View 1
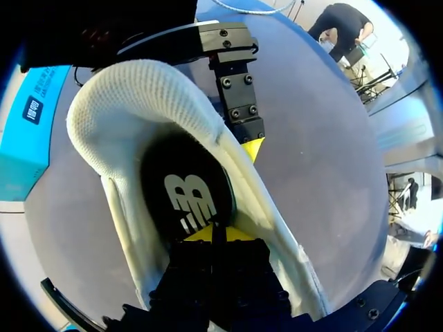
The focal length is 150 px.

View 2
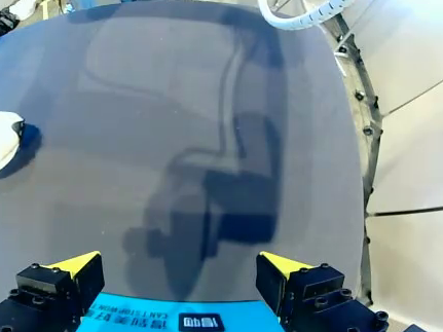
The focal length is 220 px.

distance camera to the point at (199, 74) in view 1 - 156 millimetres
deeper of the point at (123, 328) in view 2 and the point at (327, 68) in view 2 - the point at (327, 68) in view 2
